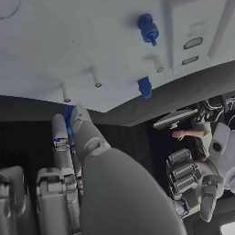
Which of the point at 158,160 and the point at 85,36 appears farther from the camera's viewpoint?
the point at 158,160

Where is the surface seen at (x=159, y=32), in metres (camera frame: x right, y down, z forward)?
(0.041, -0.068, 0.111)

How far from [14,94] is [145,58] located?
0.154m

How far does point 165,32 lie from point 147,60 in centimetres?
4.5

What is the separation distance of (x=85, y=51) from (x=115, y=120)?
0.342 meters

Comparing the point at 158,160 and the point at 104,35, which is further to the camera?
the point at 158,160

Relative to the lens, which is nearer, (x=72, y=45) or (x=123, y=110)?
(x=72, y=45)

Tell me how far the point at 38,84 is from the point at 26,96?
24mm

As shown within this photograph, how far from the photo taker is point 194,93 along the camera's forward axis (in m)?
0.380

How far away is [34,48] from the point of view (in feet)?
0.260

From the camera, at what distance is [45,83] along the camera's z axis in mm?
123

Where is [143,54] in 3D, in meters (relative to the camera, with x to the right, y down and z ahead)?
(0.031, -0.060, 0.140)

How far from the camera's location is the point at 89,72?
14.1 cm

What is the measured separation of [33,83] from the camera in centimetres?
11.2

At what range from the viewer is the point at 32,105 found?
0.517 ft

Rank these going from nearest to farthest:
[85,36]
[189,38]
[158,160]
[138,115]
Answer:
[85,36], [189,38], [138,115], [158,160]

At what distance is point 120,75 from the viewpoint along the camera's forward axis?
16.9 centimetres

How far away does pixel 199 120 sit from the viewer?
1.384 meters

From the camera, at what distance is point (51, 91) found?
5.59 inches

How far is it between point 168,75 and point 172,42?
0.092 m

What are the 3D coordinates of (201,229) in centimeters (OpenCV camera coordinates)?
(179.5, 165.4, 172.7)

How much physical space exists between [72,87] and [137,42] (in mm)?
90

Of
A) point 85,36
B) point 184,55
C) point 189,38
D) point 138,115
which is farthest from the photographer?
point 138,115
